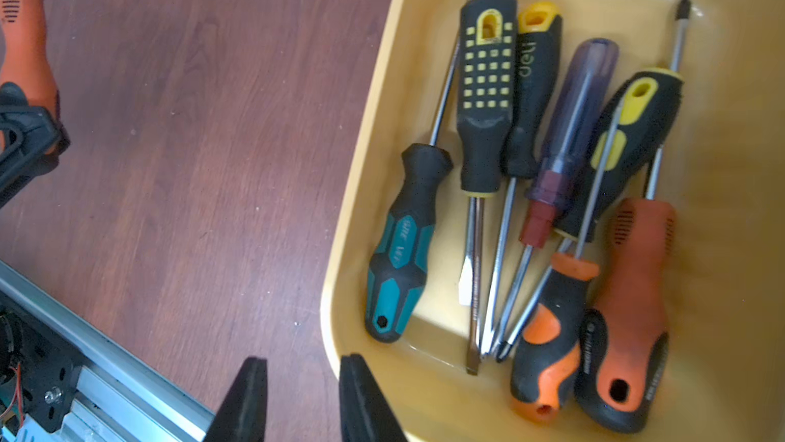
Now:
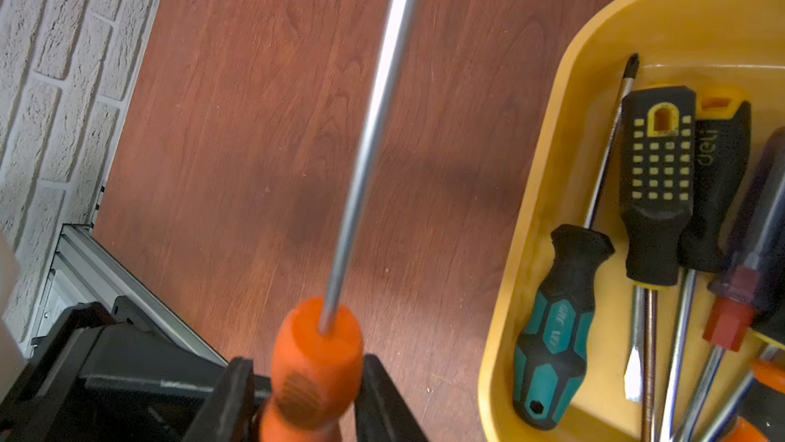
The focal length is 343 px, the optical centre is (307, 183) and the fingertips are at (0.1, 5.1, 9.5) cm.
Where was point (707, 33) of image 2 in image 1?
out of view
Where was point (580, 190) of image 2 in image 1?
[430, 112]
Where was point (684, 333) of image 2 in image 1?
[505, 237]
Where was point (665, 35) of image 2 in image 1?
out of view
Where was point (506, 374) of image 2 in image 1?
[359, 295]
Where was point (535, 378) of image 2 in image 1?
[381, 293]
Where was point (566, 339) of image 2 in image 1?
[408, 253]
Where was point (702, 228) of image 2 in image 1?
[520, 138]
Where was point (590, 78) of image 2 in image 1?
out of view
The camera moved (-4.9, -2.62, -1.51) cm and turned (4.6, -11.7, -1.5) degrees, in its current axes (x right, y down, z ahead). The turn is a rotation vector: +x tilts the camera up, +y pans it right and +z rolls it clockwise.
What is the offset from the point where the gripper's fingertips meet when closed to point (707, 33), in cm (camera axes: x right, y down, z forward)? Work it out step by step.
In image 1: out of view, so can't triangulate
Depth ≈ 17.8 cm
Right of the camera ≈ 20.9 cm
Down from the camera ≈ -7.2 cm
From the fingertips = (right, down, depth) - fingertips = (20.9, -7.2, 17.8) - (0.1, 5.1, 9.5) = (20.8, -12.3, 8.3) cm
Between the fingers? no
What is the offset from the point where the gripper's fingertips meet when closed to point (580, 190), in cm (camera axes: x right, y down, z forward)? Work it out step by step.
In image 1: (430, 112)
Lens distortion: small
Without the rotation = (430, 112) rotated by (-4.6, 11.7, 1.5) degrees = (516, 139)
Shift in x = 516 - 580 = -64 px
Pixels from centre = 516 - 307 = 209 px
Depth = (focal length · move right - pixels from centre · move ahead) / shift = (343 · (-4.9) - 209 · (-1.51)) / (-64) = (-1680.7 - (-315.59)) / (-64) = -1365.11 / (-64) = 21.3 cm
Right of the camera = (x - centre x) · depth / focal length = (580 - 307) · 21.3 / 343 = 17.0 cm
Down from the camera = (y - centre y) · depth / focal length = (190 - 183) · 21.3 / 343 = 0.4 cm
From the fingertips = (right, down, depth) - fingertips = (17.0, 0.4, 21.3) - (0.1, 5.1, 9.5) = (16.9, -4.7, 11.8) cm
Between the fingers? no
